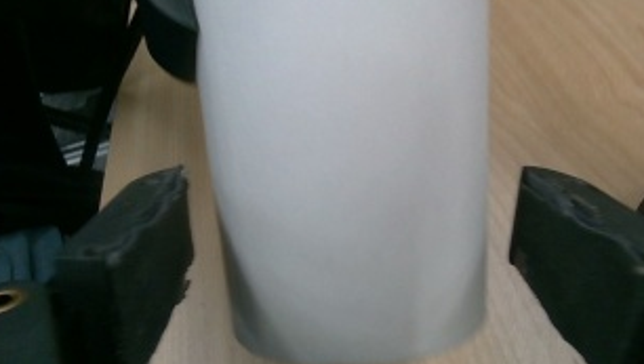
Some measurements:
Compute the depth of point (363, 293) in camera coordinates. In meters, please.
=> 0.083
At what distance from the camera does point (310, 144) appear, in meters?
=> 0.080
Checking: how far is point (405, 83) from my camera right now, in meters?
=> 0.078
What depth does the camera see point (266, 49) at, in meters?
=> 0.079
dist point (310, 144) to point (266, 49), in meters?
=> 0.018
What's the spatial distance between point (405, 83) and point (363, 293), in meters?
=> 0.038
Quick one: depth of point (268, 192), in meters?
=> 0.084
Can you tell how far point (264, 264) is from the camera, in meters?
=> 0.088
